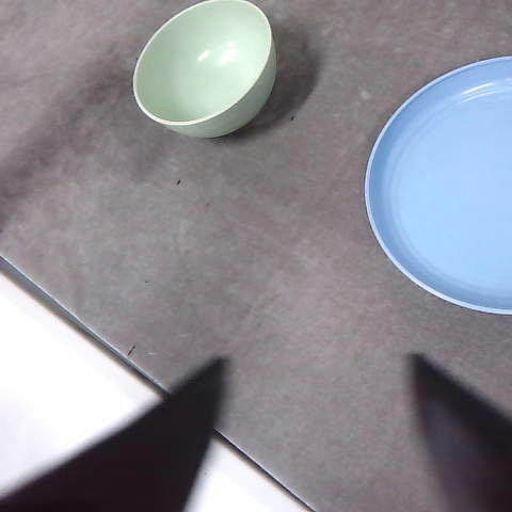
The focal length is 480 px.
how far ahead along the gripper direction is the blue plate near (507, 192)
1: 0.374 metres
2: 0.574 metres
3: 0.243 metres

3

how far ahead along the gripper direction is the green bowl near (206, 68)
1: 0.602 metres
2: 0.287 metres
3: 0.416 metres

3

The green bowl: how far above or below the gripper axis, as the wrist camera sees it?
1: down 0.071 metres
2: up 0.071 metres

2

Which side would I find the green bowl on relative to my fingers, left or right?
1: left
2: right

1

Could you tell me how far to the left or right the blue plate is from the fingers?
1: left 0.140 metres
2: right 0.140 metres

2

